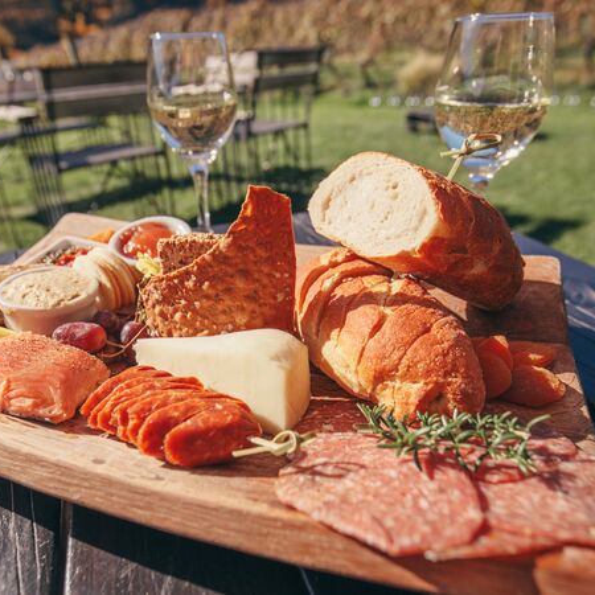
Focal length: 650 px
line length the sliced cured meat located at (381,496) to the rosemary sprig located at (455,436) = 2 inches
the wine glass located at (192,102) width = 3 inches
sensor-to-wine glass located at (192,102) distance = 20 inches
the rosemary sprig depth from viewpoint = 11 inches
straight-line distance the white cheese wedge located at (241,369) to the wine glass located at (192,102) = 11 inches
